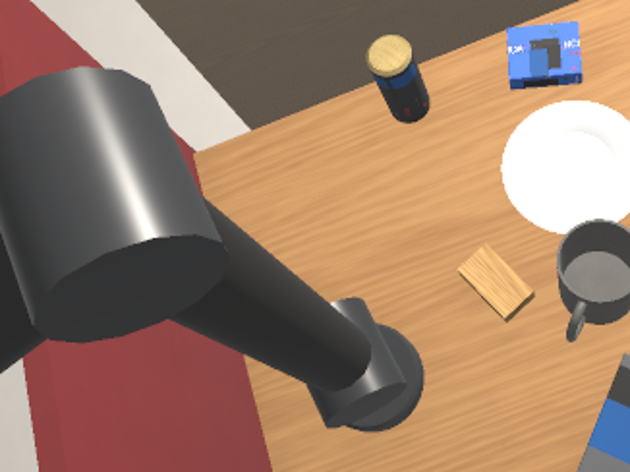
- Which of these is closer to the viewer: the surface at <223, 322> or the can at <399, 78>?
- The surface at <223, 322>.
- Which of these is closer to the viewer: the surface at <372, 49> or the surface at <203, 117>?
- The surface at <372, 49>.
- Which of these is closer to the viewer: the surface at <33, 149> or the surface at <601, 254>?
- The surface at <33, 149>.
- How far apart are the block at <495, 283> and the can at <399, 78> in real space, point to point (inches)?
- 10.1 inches.
